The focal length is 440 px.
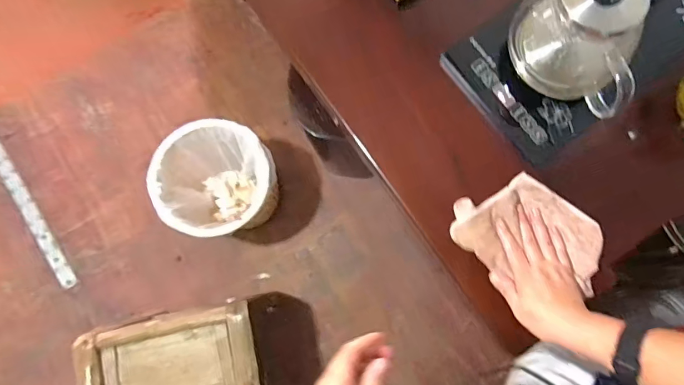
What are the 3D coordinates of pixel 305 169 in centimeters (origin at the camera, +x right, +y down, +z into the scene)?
(-9.3, -6.1, 121.5)

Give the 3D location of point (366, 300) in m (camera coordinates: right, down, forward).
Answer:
(0.072, 0.291, 1.175)

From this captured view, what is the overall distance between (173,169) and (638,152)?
956 mm

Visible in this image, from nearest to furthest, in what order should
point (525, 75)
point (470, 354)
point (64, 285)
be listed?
1. point (525, 75)
2. point (470, 354)
3. point (64, 285)

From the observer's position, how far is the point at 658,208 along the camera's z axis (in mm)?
550

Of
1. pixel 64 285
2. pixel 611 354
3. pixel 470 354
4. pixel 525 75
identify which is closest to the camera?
pixel 611 354

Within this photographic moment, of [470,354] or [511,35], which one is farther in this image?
[470,354]

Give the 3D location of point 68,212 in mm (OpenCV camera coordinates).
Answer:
(-711, 55, 1251)

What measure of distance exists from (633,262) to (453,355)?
0.515 meters

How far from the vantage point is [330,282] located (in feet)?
3.919

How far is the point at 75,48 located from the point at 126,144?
34.4cm

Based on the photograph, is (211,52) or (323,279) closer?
(323,279)

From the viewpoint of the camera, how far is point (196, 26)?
1.305 metres

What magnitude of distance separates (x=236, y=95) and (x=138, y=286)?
59.5 cm

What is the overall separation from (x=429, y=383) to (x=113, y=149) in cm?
106.6

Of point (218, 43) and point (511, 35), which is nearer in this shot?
point (511, 35)

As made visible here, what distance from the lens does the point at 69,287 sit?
4.098 feet

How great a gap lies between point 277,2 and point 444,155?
1.140ft

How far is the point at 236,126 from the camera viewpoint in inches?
40.96

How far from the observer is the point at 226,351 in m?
0.930

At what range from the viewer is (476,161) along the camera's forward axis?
549 millimetres

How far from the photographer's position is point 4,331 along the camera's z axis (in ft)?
4.071

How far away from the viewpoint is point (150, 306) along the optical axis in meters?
1.226
